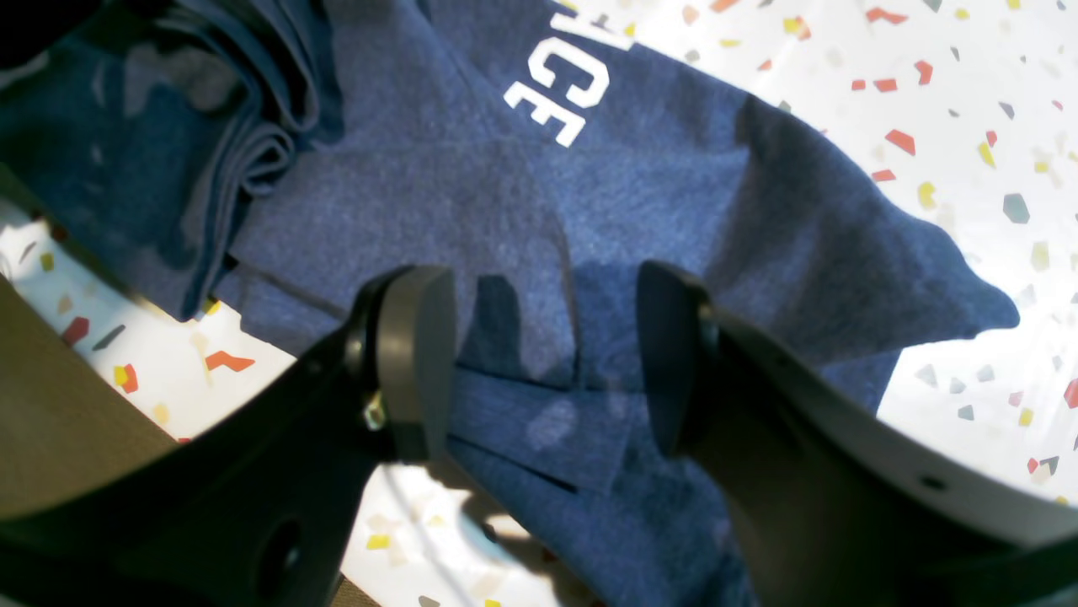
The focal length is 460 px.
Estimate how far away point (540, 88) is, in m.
0.199
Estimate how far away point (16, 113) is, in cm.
17.6
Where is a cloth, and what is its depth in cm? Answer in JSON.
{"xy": [668, 171], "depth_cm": 16.9}
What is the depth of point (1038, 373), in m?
0.205
